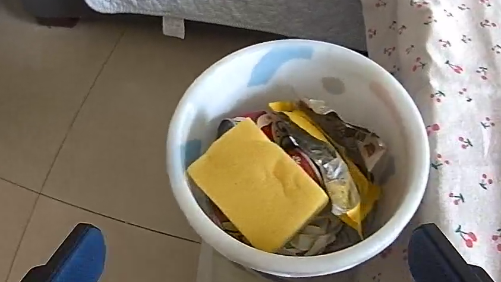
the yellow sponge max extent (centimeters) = 8.3
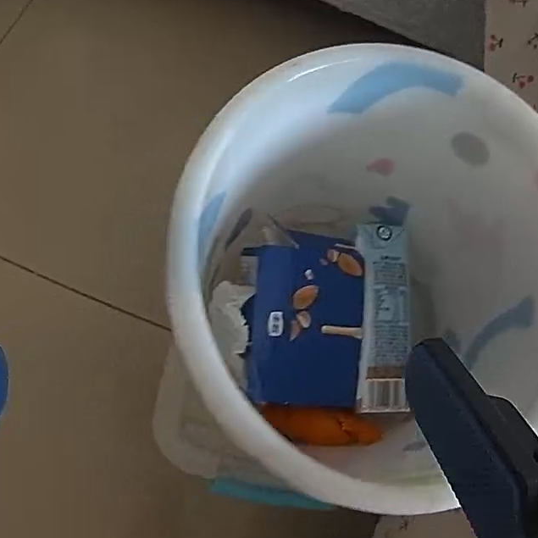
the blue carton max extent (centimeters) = 9.9
